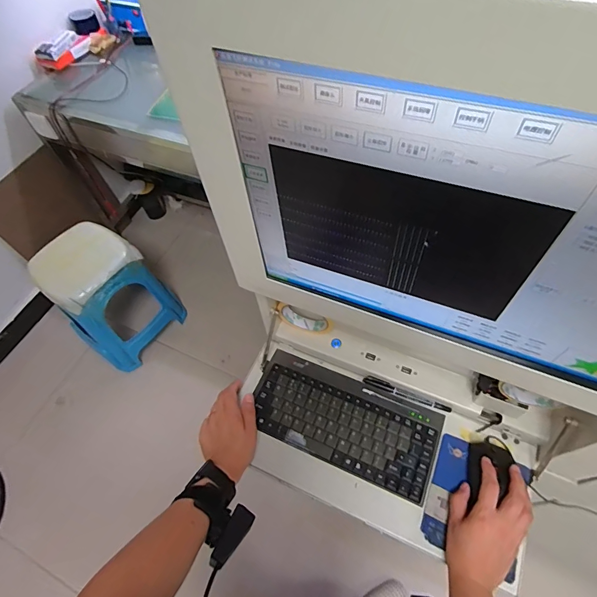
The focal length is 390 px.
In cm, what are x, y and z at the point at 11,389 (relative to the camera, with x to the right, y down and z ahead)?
(-115.1, 36.4, 155.0)

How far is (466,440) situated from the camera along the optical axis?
0.589 metres

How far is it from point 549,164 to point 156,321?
157.5 cm

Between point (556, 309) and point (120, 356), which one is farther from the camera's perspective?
point (120, 356)

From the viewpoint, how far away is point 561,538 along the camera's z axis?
5.082ft

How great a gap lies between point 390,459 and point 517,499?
0.167m

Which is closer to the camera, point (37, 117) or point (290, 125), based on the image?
point (290, 125)

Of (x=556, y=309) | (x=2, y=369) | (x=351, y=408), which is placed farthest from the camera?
(x=2, y=369)

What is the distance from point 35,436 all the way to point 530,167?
5.968ft

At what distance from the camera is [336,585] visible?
134.6 cm

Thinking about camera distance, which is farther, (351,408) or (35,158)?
(35,158)

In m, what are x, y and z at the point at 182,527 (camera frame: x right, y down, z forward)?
(-0.134, 0.265, 0.447)

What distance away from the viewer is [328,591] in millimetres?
1346

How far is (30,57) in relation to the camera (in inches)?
62.49

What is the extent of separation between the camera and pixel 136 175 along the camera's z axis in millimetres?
2051

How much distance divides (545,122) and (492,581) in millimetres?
517

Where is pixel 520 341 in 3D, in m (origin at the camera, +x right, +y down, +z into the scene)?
(0.209, 0.040, 0.364)

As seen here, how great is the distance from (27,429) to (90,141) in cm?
117.9

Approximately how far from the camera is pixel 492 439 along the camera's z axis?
580mm

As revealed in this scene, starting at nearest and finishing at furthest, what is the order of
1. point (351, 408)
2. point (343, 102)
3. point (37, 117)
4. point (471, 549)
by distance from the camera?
point (343, 102) < point (471, 549) < point (351, 408) < point (37, 117)

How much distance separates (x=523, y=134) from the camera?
21.4 centimetres

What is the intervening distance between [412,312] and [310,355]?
11.70 inches

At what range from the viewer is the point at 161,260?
6.493ft
